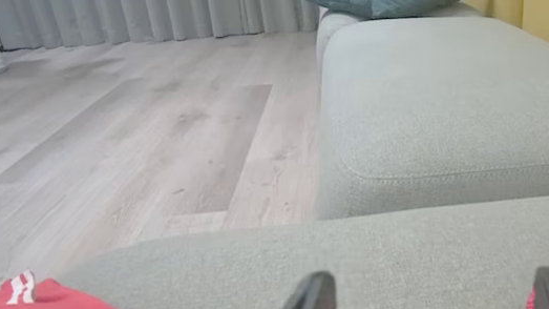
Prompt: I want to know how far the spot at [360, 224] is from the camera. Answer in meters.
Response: 0.442 m

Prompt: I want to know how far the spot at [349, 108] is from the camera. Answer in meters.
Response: 0.830 m

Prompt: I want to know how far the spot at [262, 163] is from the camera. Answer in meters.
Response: 1.604 m

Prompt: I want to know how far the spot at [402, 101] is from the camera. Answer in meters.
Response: 0.780 m

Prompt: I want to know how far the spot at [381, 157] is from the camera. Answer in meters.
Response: 0.645 m

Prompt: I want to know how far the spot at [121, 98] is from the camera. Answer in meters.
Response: 2.515 m

